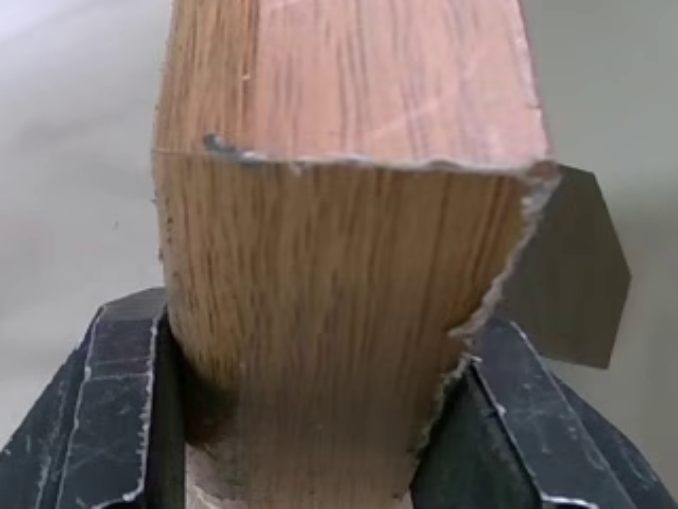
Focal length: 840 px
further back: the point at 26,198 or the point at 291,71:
the point at 26,198
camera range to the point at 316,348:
7.0 centimeters
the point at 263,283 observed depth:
6.6 centimeters
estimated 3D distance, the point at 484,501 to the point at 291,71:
3.9 centimeters
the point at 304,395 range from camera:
7.5 centimeters
